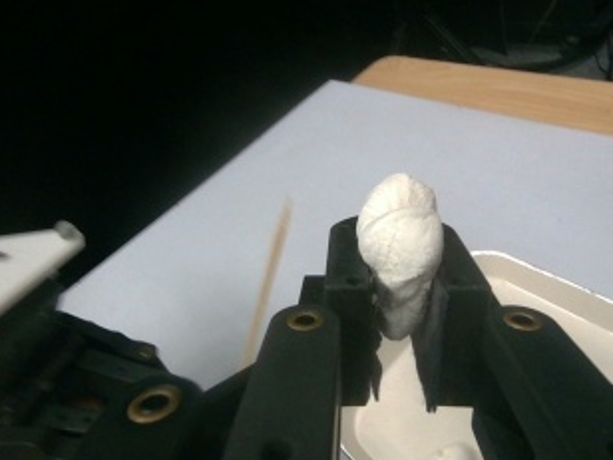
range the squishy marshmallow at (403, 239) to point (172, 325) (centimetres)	32.5
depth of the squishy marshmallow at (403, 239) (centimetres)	7.9
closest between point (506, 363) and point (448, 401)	point (506, 363)
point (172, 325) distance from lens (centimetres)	36.8
